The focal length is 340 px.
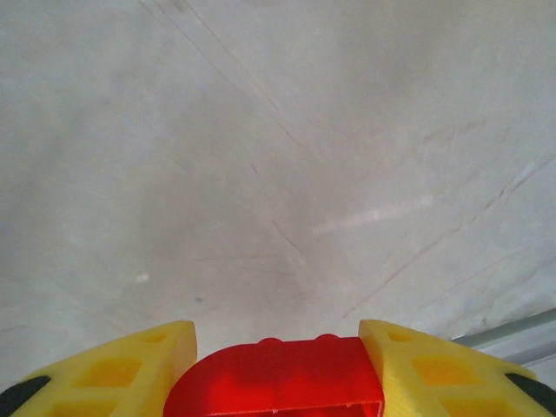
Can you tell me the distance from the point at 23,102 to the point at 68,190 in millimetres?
29

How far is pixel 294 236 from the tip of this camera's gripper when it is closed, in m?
0.043

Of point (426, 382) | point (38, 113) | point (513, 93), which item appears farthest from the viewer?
point (513, 93)

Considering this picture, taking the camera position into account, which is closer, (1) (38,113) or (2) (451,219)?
(1) (38,113)

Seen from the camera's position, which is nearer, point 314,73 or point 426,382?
point 426,382

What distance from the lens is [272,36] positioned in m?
0.109

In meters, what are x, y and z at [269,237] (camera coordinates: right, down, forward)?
(-0.001, 0.010, 0.125)

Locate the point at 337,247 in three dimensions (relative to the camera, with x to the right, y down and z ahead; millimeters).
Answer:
(25, 14, 131)

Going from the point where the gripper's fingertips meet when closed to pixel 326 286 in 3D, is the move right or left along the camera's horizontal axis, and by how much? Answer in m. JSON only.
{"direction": "right", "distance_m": 0.020}

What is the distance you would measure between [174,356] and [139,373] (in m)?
0.011

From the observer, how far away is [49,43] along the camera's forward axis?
3.89 inches

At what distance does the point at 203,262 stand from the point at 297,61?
0.077 metres

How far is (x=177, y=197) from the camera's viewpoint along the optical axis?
0.116 meters

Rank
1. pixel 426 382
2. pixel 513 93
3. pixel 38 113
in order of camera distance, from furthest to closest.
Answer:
pixel 513 93 → pixel 38 113 → pixel 426 382

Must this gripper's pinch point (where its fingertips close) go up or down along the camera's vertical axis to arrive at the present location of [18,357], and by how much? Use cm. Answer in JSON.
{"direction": "down", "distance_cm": 1.7}

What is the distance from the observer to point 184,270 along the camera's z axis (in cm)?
12.3

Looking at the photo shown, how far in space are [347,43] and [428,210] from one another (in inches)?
2.76

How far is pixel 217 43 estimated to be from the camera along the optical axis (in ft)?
0.350

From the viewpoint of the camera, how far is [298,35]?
11.0 cm

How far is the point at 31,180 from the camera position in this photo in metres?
0.107

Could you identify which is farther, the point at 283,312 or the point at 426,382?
the point at 283,312

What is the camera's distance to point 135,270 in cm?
12.0

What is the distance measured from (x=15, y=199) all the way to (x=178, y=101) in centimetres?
6.1

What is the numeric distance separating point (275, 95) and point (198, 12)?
3.4 centimetres

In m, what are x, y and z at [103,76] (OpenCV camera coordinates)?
(-0.052, -0.041, 0.103)

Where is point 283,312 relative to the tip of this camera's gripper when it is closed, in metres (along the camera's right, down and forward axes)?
(0.003, 0.005, 0.041)

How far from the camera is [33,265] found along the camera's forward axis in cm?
11.3
